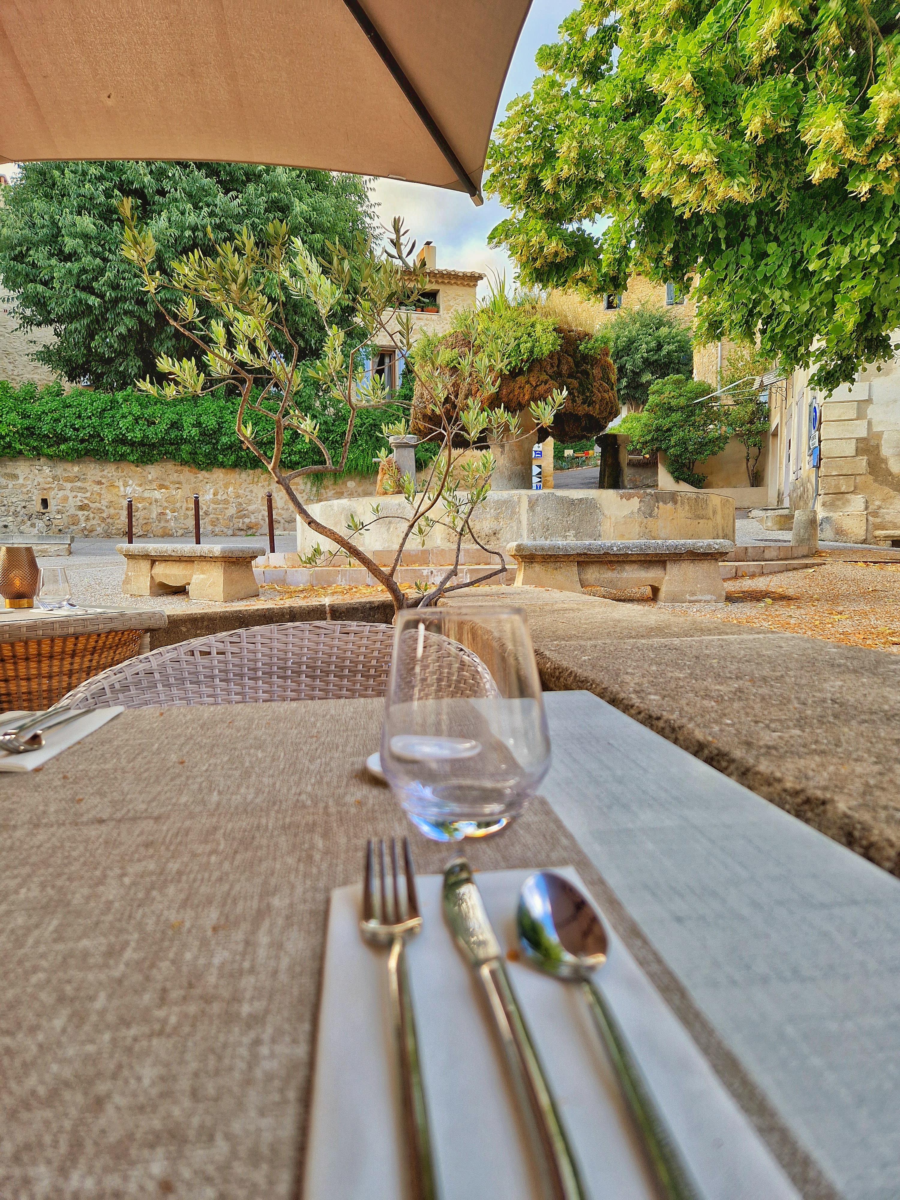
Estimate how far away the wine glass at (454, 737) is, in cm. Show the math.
Edges: (465, 606), (465, 837)
Actual size ≈ 12.4 cm
Size in the image = 837 - 606 = 231 px
Focal length ≈ 800 px
Distance = focal length * actual size / size in the image = 800 * 12.4 / 231 = 42.9 cm
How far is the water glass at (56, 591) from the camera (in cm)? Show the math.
Edges: (54, 567), (54, 609)
Actual size ≈ 12.2 cm
Size in the image = 609 - 567 = 42 px
Distance = focal length * actual size / size in the image = 800 * 12.2 / 42 = 232.4 cm
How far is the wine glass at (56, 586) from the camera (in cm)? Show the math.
Edges: (56, 567), (56, 609)
Actual size ≈ 12.1 cm
Size in the image = 609 - 567 = 42 px
Distance = focal length * actual size / size in the image = 800 * 12.1 / 42 = 230.5 cm
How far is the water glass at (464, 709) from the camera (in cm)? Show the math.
Edges: (458, 608), (458, 840)
Actual size ≈ 12.6 cm
Size in the image = 840 - 608 = 232 px
Distance = focal length * actual size / size in the image = 800 * 12.6 / 232 = 43.4 cm
